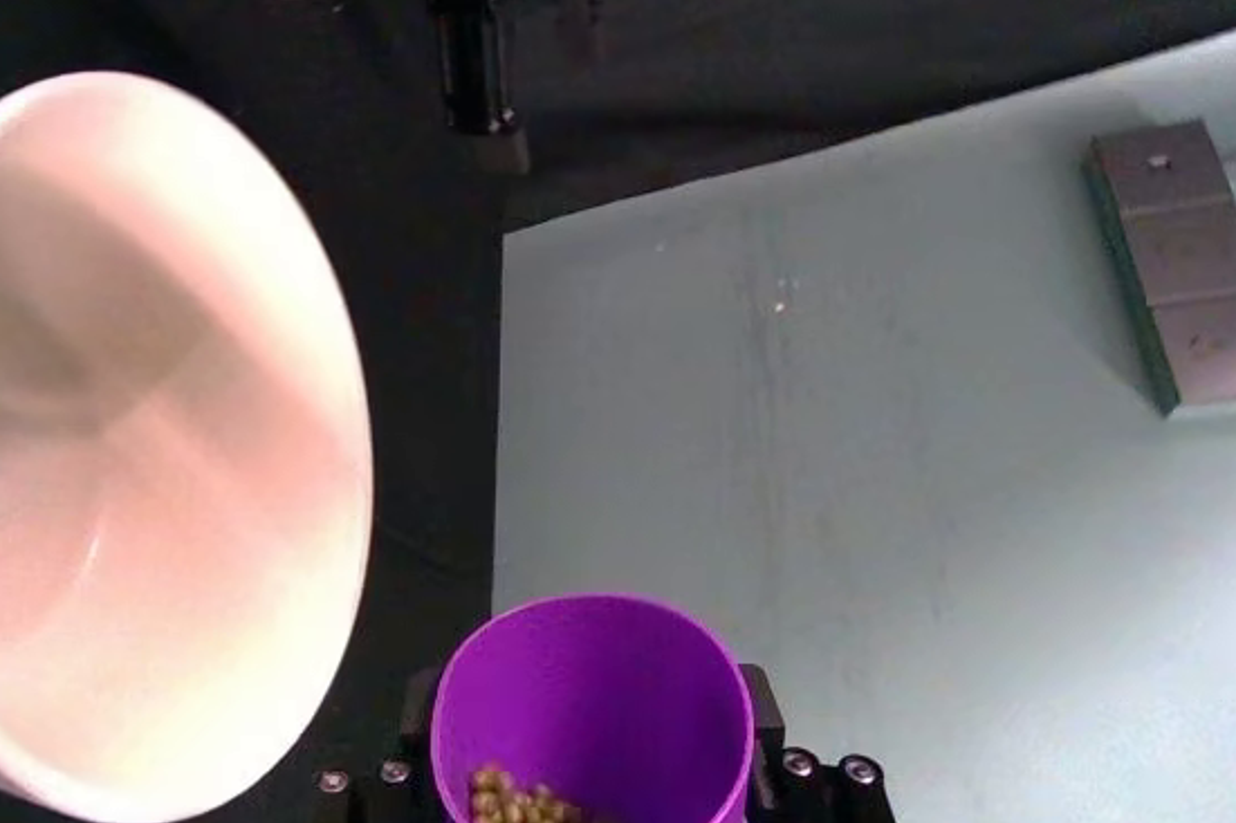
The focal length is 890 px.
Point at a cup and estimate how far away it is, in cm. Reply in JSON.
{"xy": [90, 456], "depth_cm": 22.4}
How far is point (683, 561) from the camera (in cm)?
77.6
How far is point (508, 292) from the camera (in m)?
0.946
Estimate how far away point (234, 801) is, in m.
0.286
